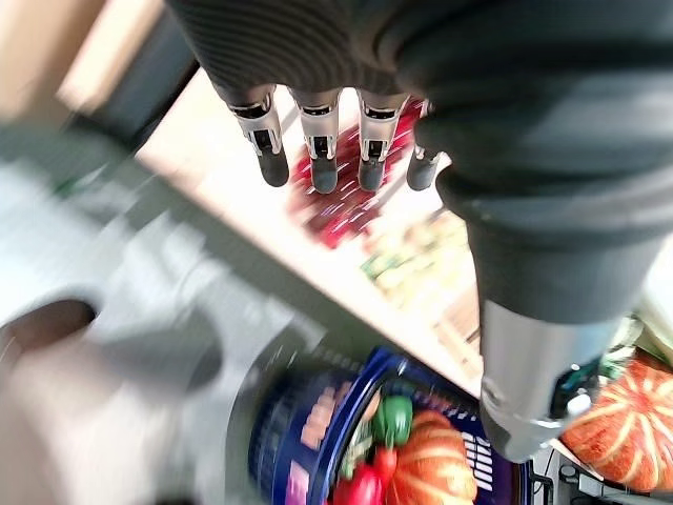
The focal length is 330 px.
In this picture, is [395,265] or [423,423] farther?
[423,423]

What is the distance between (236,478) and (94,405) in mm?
294

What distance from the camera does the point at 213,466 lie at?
65.2 cm

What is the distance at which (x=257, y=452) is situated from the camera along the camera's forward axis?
61.6 cm

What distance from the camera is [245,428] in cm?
68.0

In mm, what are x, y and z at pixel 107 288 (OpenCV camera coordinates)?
(-402, 29, 566)

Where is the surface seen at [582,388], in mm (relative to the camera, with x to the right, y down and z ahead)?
(51, 25, 72)

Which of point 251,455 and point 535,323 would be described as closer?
point 535,323

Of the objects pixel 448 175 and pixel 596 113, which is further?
pixel 448 175

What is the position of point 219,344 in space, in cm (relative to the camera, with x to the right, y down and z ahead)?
(-25.3, 14.7, 67.1)

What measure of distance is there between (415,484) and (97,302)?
62.3 centimetres

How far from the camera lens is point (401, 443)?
60.4cm

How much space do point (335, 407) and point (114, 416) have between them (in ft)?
1.35

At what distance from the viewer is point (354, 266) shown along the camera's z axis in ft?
1.34

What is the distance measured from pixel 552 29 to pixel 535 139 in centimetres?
1.3

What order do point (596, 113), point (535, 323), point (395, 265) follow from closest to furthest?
point (596, 113) → point (535, 323) → point (395, 265)

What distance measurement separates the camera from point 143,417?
59.2cm

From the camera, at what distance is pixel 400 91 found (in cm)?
8.3

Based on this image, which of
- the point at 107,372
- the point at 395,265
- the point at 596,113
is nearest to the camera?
the point at 596,113

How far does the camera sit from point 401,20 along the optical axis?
50mm

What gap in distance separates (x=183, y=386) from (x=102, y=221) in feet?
1.07

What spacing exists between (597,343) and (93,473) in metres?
0.74

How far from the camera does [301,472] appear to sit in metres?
0.49
